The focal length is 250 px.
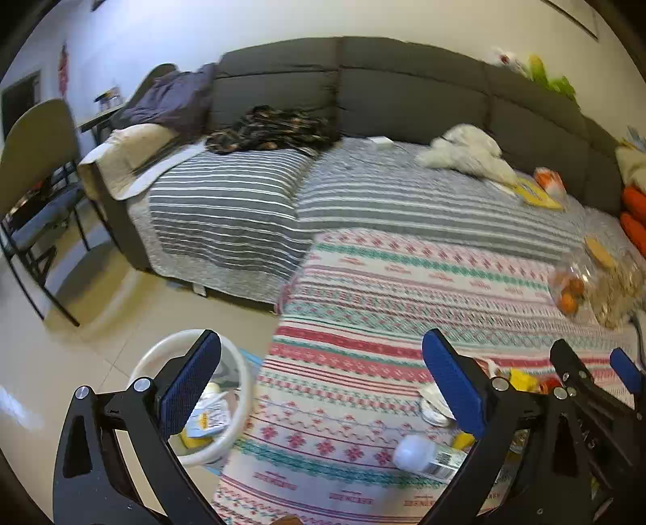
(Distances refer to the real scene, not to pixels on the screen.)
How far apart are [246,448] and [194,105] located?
1.036 m

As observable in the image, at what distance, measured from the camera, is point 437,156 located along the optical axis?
1.808 feet

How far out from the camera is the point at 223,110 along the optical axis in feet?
2.579

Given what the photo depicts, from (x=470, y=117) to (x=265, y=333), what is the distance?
97.3cm

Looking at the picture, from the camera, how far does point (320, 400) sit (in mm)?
225

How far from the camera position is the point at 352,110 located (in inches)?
29.38

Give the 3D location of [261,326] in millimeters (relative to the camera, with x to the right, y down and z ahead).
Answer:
(-168, 170, 655)

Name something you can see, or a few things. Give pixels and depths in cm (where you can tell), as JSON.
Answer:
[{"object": "bottle", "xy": [427, 452], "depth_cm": 15.1}, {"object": "white trash bin", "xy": [238, 388]}, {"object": "chair", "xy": [36, 194]}]

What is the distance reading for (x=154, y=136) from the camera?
2.006 ft

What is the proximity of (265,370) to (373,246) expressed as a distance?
0.246m

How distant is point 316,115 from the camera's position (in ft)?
2.493

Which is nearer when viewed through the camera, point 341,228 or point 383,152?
point 341,228

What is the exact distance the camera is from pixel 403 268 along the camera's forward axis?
1.188 feet

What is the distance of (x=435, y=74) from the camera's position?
635 millimetres

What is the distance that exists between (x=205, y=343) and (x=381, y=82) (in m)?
0.935

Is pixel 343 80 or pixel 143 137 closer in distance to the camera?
pixel 143 137

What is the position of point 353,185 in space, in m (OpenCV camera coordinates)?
(0.058, -0.154, 0.467)

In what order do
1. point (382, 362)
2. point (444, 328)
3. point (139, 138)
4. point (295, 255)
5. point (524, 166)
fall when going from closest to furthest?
point (382, 362), point (444, 328), point (295, 255), point (139, 138), point (524, 166)
